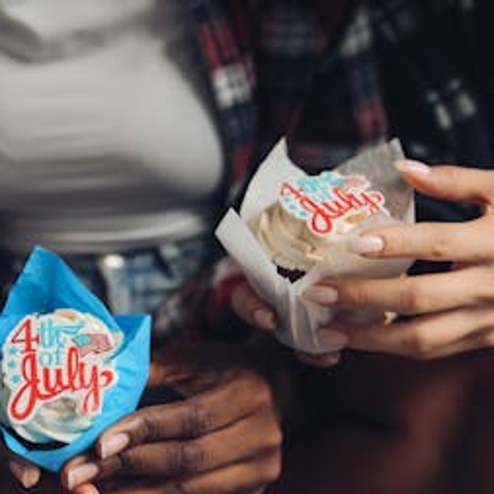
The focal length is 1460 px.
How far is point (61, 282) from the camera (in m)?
0.696
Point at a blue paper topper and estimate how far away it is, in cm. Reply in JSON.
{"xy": [41, 299], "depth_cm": 70.6}
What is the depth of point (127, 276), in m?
0.908
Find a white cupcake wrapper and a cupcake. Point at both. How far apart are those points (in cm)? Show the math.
White cupcake wrapper: at (334, 258), depth ≈ 67.2 cm
Cupcake: at (53, 377), depth ≈ 64.6 cm
Offset in the image plane ≈ 13.7 cm
Depth offset = 67.2 - 64.6 = 2.6 cm
Straight-line distance = √(offset in the image plane² + depth offset²) = √(13.7² + 2.6²) = 13.9 cm
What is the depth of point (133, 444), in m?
0.701
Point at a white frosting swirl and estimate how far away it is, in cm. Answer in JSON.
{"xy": [51, 409], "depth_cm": 65.0}
